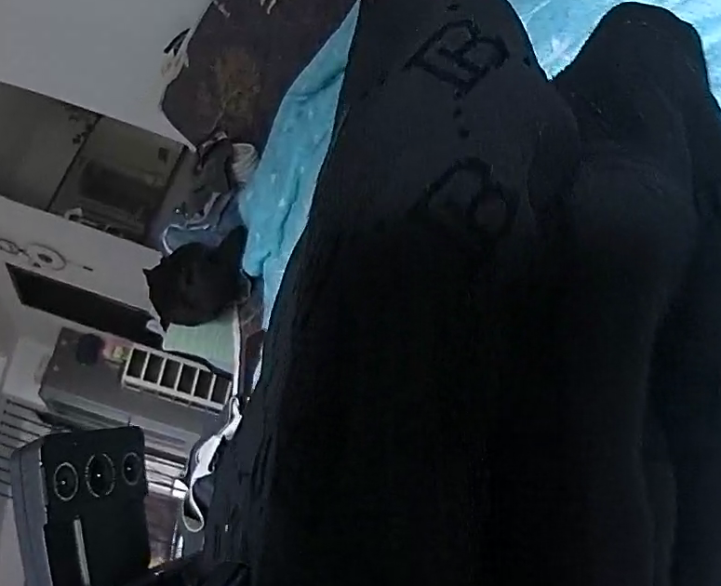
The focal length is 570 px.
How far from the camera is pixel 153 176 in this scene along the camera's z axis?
346.6cm

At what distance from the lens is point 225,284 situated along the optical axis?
1.374 m

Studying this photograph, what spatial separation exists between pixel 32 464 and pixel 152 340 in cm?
412.8

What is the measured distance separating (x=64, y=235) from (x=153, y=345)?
1297 mm

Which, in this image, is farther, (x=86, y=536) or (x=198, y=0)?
(x=198, y=0)

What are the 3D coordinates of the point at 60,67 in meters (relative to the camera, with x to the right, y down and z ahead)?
(-1.136, -0.853, 1.790)

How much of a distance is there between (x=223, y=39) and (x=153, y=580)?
1457 millimetres

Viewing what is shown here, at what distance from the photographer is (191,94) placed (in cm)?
156.1

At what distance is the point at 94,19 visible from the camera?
1.565m

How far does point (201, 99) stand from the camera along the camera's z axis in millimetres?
1543

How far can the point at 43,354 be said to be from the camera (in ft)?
13.152

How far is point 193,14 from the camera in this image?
1497 mm

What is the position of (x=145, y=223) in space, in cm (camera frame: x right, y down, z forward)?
(-132.7, -45.7, 334.5)

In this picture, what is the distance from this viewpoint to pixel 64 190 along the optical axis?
3143 mm

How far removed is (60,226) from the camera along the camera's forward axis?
9.864ft

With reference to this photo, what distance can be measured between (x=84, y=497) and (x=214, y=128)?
4.570 ft

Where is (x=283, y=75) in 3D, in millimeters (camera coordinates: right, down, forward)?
(-200, -509, 1279)

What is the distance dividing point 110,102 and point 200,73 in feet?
2.185

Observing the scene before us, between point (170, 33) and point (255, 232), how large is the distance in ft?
2.608
